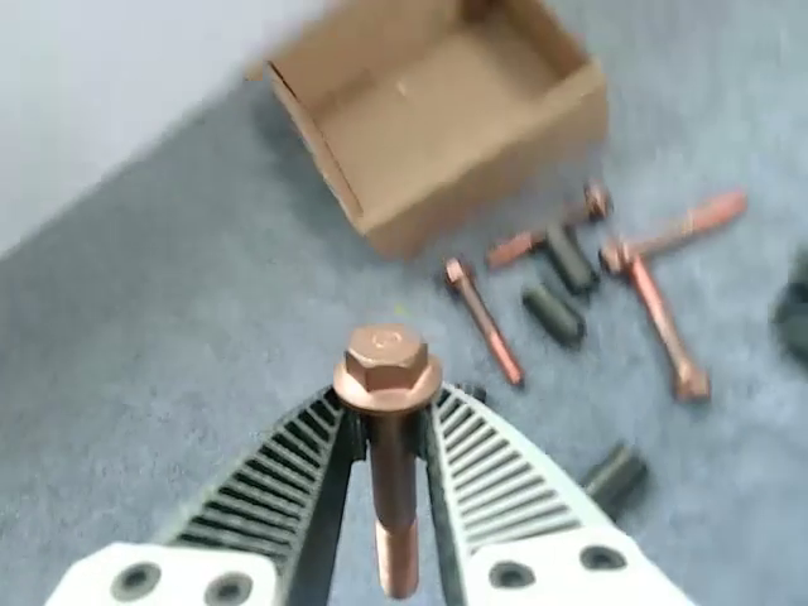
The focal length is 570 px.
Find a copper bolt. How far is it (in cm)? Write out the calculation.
Pixel: (458, 272)
Endpoints: (450, 259), (513, 384)
Size in the image = sqrt((513 - 450)^2 + (384 - 259)^2) = 140 px
True size ≈ 7.9 cm
Distance = focal length * true size / size in the image = 570 * 7.9 / 140 = 32.2 cm
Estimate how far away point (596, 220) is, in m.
0.32
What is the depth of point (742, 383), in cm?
27.2
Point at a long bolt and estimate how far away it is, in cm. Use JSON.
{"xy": [596, 207], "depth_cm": 30.9}
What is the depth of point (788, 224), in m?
0.29
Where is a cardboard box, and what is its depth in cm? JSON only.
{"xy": [427, 106], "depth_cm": 37.7}
